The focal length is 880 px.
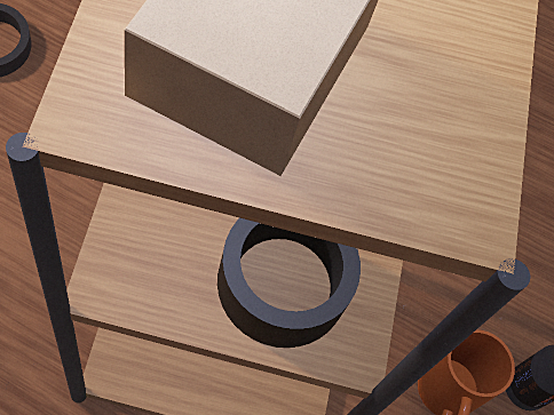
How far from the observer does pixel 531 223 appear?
106.2cm

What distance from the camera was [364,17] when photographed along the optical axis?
442 millimetres

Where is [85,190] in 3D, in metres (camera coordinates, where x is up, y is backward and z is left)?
(0.019, -0.995, 0.219)

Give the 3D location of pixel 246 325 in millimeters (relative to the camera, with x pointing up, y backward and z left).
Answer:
(-87, -651, 23)

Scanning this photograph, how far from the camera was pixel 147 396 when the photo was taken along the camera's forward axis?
892 millimetres

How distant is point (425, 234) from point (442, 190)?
2.7cm

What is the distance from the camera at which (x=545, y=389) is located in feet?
2.95

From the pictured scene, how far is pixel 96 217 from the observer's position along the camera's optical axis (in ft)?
2.27

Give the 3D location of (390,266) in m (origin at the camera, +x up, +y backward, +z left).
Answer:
(-0.047, -0.711, -0.090)

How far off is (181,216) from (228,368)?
0.879 ft

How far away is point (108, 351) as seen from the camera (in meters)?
0.91

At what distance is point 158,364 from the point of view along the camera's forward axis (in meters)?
0.91

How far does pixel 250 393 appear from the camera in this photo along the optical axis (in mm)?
909

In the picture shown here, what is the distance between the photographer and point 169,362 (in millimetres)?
910
